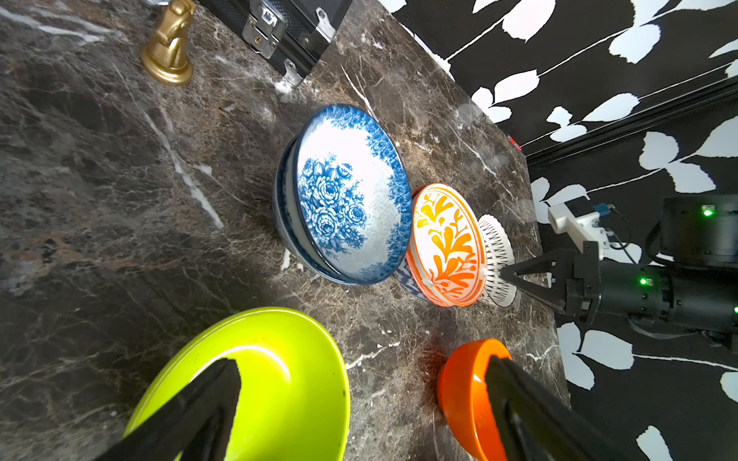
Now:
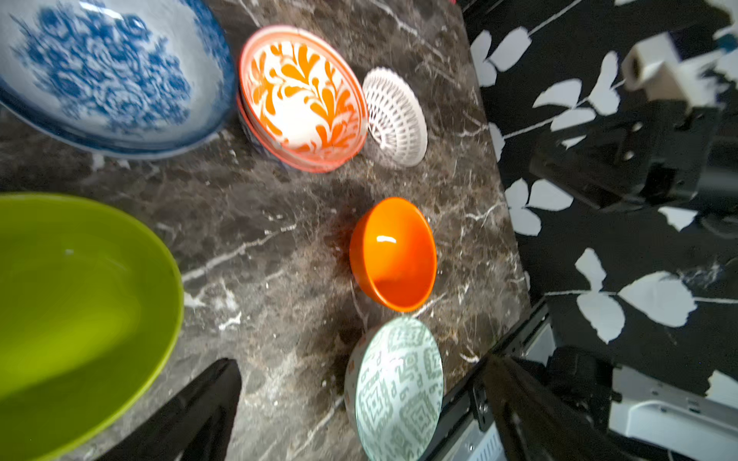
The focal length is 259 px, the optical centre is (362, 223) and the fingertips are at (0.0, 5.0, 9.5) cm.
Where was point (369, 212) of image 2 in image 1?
[473, 350]
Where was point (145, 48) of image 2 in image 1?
[345, 184]
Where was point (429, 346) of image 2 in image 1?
out of view
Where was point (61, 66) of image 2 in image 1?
[302, 196]
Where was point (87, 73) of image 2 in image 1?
[311, 201]
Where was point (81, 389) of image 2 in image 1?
out of view
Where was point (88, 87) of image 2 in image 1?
[310, 212]
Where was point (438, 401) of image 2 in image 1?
out of view
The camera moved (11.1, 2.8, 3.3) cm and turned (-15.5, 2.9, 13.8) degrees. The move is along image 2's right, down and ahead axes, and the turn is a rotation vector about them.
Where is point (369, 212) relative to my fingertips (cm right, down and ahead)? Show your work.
Match in image 1: (473, 350)
Lens distortion: small
Corrected for the turn = (473, 350) rotated by (15.5, -2.9, -13.8) degrees = (467, 246)
Parallax in x = 467 − 369 = 98 px
Pixels from centre = 467 − 362 = 105 px
Depth = (focal length × move right − pixels from centre × move ahead) / parallax = (259 × 11.1 − 105 × 3.3) / 98 = (2874.9 − 346.5) / 98 = 2528.4 / 98 = 25.8 cm
Right of the camera = (x − centre x) × depth / focal length = (369 − 362) × 25.8 / 259 = 0.7 cm
Down from the camera = (y − centre y) × depth / focal length = (212 − 223) × 25.8 / 259 = -1.1 cm
From the fingertips = (right, down, depth) − fingertips = (0.7, -1.1, 25.8) − (0.0, 5.0, 9.5) = (0.7, -6.1, 16.3) cm
Would the fingertips close on that exact spot? no
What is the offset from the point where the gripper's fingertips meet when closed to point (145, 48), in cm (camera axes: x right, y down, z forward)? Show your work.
Match in image 1: (345, 184)
Lens distortion: small
Corrected for the turn = (345, 184) rotated by (15.5, -2.9, -13.8) degrees = (311, 115)
Parallax in x = 311 − 145 = 166 px
Pixels from centre = 311 − 362 = -51 px
Depth = (focal length × move right − pixels from centre × move ahead) / parallax = (259 × 11.1 − (-51) × 3.3) / 166 = (2874.9 − (-168.3)) / 166 = 3043.2 / 166 = 18.3 cm
Right of the camera ≈ -15.4 cm
Down from the camera ≈ -11.7 cm
From the fingertips = (right, down, depth) − fingertips = (-15.4, -11.7, 18.3) − (0.0, 5.0, 9.5) = (-15.4, -16.7, 8.8) cm
Would the fingertips close on that exact spot? no
